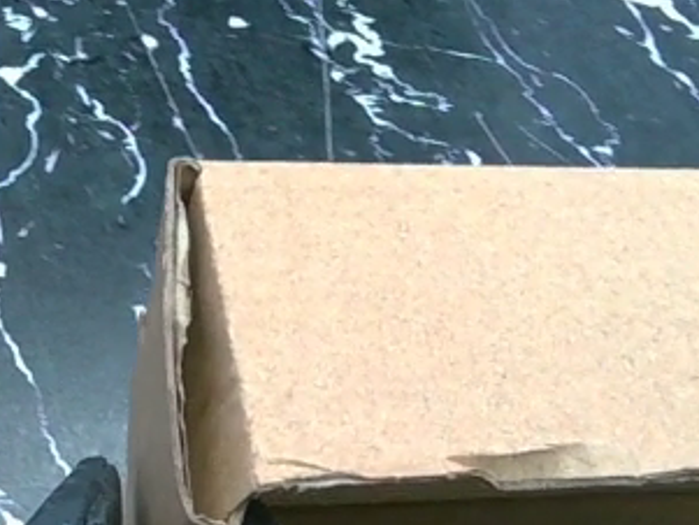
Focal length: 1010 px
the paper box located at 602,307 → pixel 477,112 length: 17.0 centimeters
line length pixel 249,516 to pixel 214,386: 2.0 centimeters
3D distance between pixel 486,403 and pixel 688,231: 4.4 centimeters
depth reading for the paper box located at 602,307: 12.3 centimeters
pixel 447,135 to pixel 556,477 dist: 18.4 centimeters
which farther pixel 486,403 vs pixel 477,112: Pixel 477,112
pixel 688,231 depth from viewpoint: 13.7 centimeters
